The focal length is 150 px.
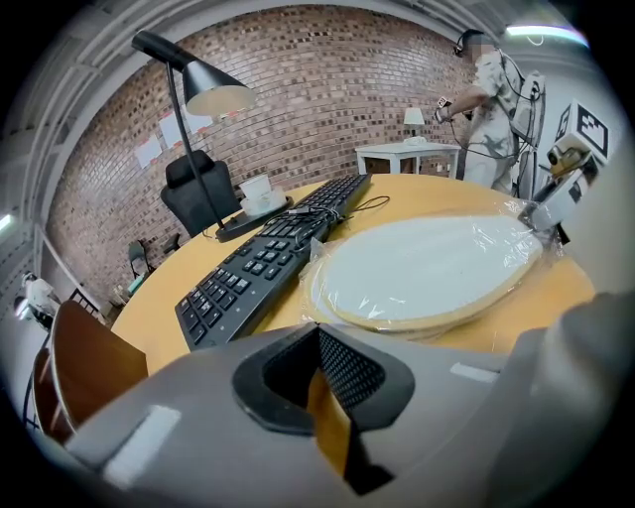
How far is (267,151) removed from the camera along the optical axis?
1.146 meters

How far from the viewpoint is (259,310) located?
0.372 feet

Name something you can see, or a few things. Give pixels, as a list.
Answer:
- slipper (427, 268)
- bag (521, 220)

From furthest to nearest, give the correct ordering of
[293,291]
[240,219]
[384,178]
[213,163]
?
[213,163]
[384,178]
[240,219]
[293,291]

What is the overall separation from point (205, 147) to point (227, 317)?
1573mm

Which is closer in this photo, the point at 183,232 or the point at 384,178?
the point at 384,178

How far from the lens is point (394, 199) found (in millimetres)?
259

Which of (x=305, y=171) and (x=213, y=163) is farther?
(x=305, y=171)

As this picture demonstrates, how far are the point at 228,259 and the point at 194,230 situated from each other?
1.024m

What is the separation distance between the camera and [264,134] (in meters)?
1.058

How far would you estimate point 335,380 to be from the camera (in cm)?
8.0

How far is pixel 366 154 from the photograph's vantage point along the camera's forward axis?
1.152 m

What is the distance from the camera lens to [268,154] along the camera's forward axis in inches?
45.81

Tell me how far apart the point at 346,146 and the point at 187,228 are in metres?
1.548

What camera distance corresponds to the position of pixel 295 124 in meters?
1.067

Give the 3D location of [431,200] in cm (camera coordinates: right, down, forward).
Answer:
(21.1, -9.2, 22.7)

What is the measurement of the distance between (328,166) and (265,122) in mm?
705

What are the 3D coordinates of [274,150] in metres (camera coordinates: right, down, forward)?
(-0.371, -0.897, 1.156)
